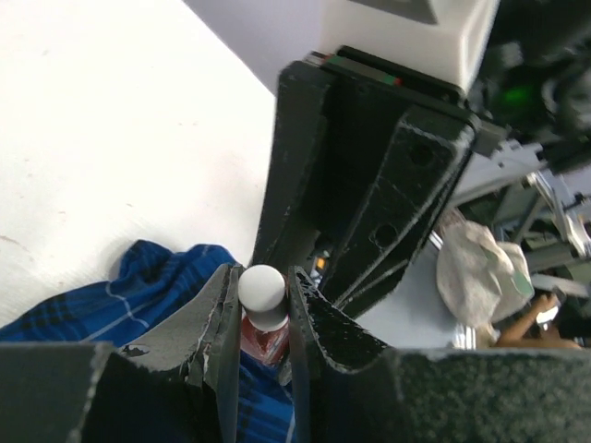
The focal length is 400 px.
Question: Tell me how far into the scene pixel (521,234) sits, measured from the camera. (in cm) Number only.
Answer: 250.6

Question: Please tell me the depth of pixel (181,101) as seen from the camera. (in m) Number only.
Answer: 0.556

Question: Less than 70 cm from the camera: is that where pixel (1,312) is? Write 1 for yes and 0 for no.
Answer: 1

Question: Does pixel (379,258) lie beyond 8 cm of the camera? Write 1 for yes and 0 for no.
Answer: 1

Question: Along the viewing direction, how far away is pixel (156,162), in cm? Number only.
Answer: 48.7

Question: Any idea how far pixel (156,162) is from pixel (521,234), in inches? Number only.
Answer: 100.1

